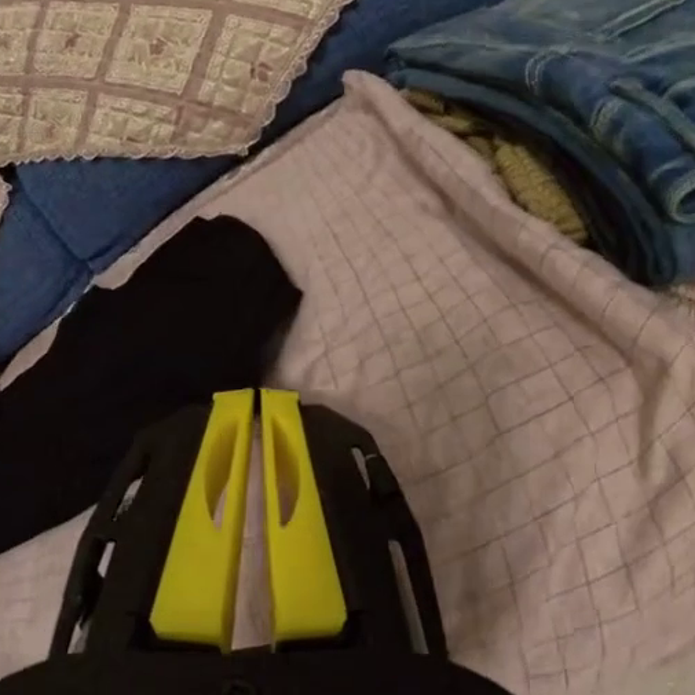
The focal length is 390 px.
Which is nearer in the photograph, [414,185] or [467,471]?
[467,471]

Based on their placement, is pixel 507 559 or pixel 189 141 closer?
pixel 507 559

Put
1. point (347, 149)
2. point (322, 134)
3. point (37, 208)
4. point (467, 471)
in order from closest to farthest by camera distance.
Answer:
point (467, 471) < point (347, 149) < point (322, 134) < point (37, 208)

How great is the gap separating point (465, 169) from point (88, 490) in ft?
1.311

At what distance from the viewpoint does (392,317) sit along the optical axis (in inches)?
10.28

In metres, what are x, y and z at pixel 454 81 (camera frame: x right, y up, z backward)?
(0.098, 0.221, -0.285)

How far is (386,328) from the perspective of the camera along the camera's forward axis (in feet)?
0.845

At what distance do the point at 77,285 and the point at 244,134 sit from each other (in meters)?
0.484

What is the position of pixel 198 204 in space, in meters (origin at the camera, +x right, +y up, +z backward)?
(-0.242, 0.250, -0.607)

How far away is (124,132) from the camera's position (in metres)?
0.512

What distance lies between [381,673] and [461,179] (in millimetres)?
277

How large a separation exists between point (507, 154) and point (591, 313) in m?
0.131

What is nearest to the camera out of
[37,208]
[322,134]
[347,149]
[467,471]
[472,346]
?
[467,471]

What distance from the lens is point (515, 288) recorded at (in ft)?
0.754

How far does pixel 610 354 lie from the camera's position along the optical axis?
0.594ft

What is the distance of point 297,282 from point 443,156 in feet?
0.514

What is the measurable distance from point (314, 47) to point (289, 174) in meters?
0.221

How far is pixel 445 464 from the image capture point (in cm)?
19.0

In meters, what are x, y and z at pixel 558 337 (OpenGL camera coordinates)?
(0.115, 0.008, -0.201)

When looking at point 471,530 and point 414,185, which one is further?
point 414,185

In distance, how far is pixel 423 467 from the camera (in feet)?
0.637

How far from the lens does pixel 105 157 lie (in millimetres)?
526

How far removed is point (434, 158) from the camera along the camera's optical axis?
291mm
